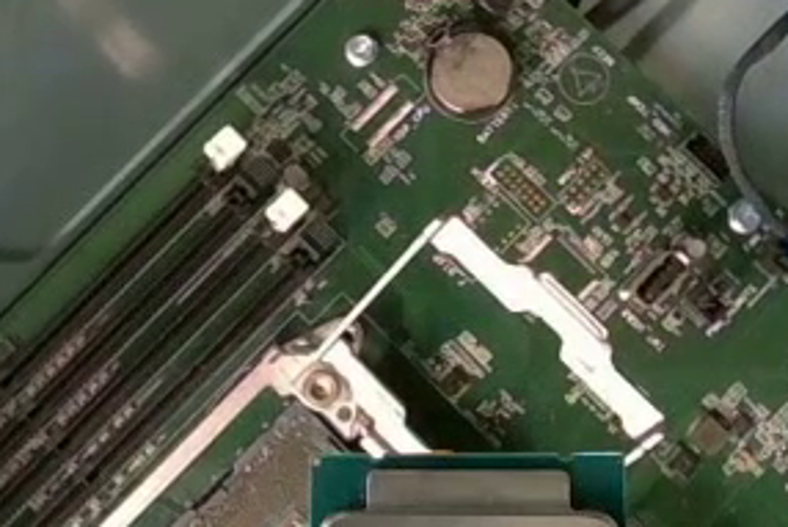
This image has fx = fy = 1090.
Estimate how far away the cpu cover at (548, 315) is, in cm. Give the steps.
Real span ≈ 6.7 cm
Edges: (451, 221), (657, 421)
Span in the image = √((657 − 451)² + (421 − 221)²) = 287 px
Depth = focal length × real span / span in the image = 1090 × 6.7 / 287 = 25.4 cm
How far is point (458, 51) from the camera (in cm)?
26.4
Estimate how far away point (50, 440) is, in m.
0.261
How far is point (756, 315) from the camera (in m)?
0.258
